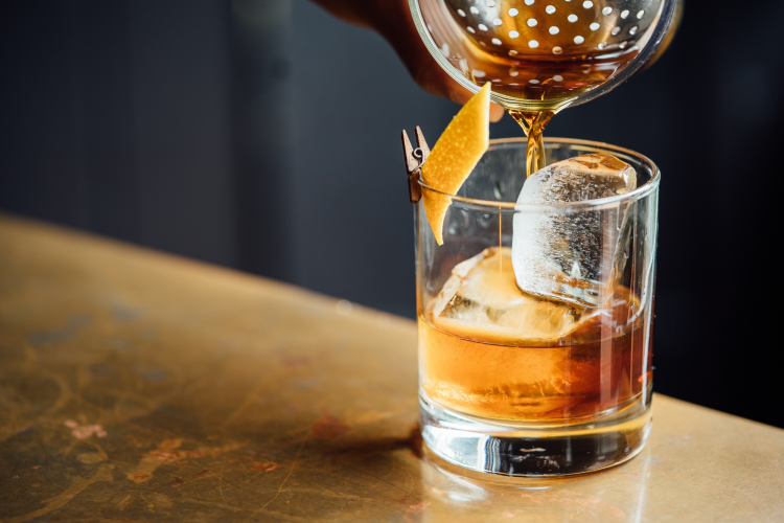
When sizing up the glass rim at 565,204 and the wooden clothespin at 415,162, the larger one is the glass rim.
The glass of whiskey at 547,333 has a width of 80 millimeters.
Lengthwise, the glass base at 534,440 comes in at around 77 millimeters.
